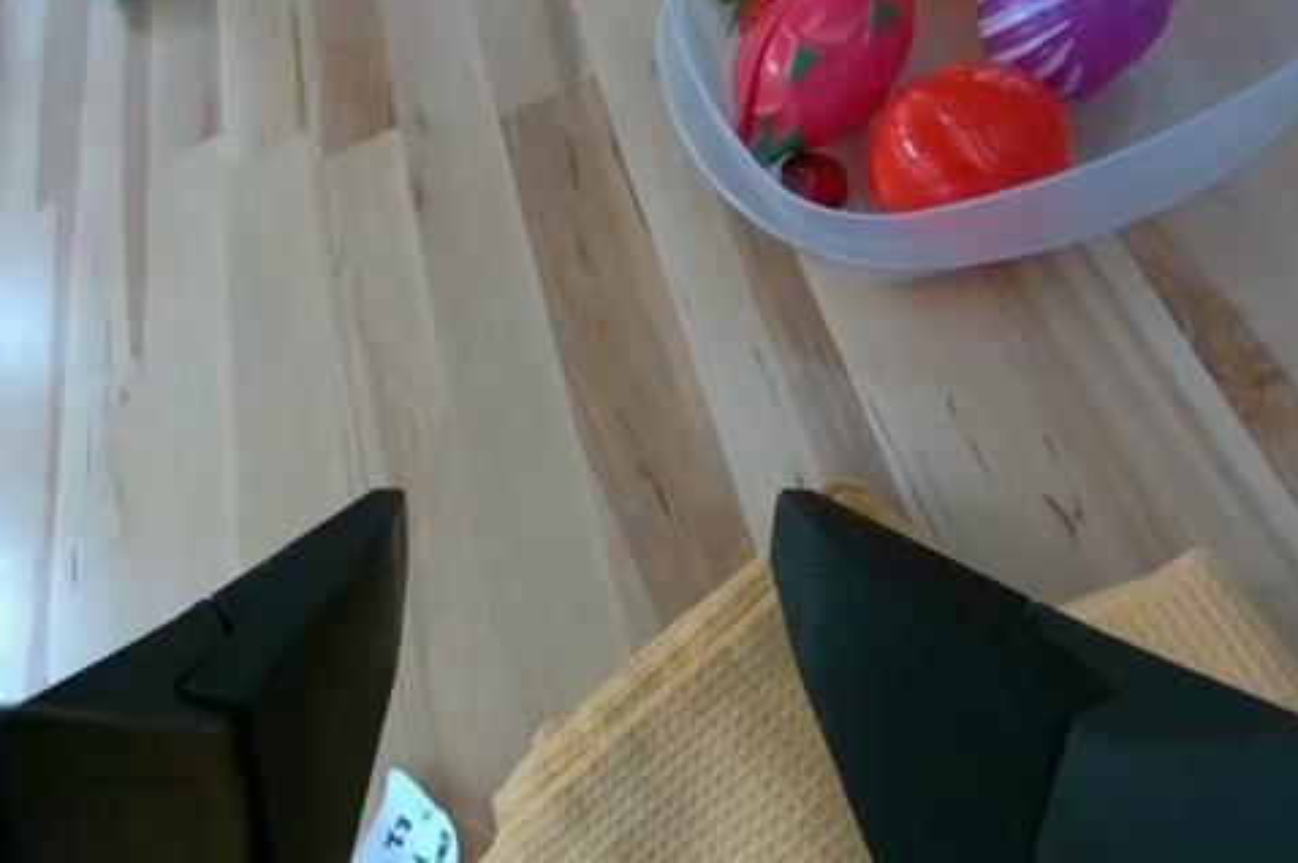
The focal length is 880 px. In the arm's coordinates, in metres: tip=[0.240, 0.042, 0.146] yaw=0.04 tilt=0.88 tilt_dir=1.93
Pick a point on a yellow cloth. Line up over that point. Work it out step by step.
Yellow cloth: at (680, 772)
Spot straight below the gripper: (751, 678)
Error right in the picture ≈ -0.021 m
Error up in the picture ≈ -0.019 m
Picture right, in the arm's axes = (cos(yaw), sin(yaw)) = (cos(0.04), sin(0.04)) = (0.999, 0.040)
Picture up, in the arm's axes = (-sin(yaw), cos(yaw)) = (-0.040, 0.999)
Move = error right × picture right + error up × picture up = -0.021 × (0.999, 0.040) + (-0.019) × (-0.040, 0.999) = (-0.020, -0.020) m
Goal = tip + move = (0.240, 0.042) + (-0.020, -0.020) = (0.220, 0.022) m
Length of the move = √((-0.020)² + (-0.020)²) = 0.028 m
Already lined up (within 0.02 m)? 0.028 ≥ 0.02, so no
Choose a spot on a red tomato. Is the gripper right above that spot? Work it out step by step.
Red tomato: at (970, 134)
Spot straight below the gripper: (751, 678)
Error right in the picture ≈ 0.079 m
Error up in the picture ≈ 0.145 m
Picture right, in the arm's axes = (cos(yaw), sin(yaw)) = (cos(0.04), sin(0.04)) = (0.999, 0.040)
Picture up, in the arm's axes = (-sin(yaw), cos(yaw)) = (-0.040, 0.999)
Move = error right × picture right + error up × picture up = 0.079 × (0.999, 0.040) + 0.145 × (-0.040, 0.999) = (0.073, 0.148) m
Goal = tip + move = (0.240, 0.042) + (0.073, 0.148) = (0.313, 0.190) m
Length of the move = √(0.073² + 0.148²) = 0.165 m
Lined up (within 0.02 m)? 0.165 ≥ 0.02, so no
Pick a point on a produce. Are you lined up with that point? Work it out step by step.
Produce: at (821, 58)
Spot straight below the gripper: (751, 678)
Error right in the picture ≈ 0.044 m
Error up in the picture ≈ 0.184 m
Picture right, in the arm's axes = (cos(yaw), sin(yaw)) = (cos(0.04), sin(0.04)) = (0.999, 0.040)
Picture up, in the arm's axes = (-sin(yaw), cos(yaw)) = (-0.040, 0.999)
Move = error right × picture right + error up × picture up = 0.044 × (0.999, 0.040) + 0.184 × (-0.040, 0.999) = (0.037, 0.186) m
Goal = tip + move = (0.240, 0.042) + (0.037, 0.186) = (0.277, 0.228) m
Length of the move = √(0.037² + 0.186²) = 0.190 m
Lined up (within 0.02 m)? 0.190 ≥ 0.02, so no
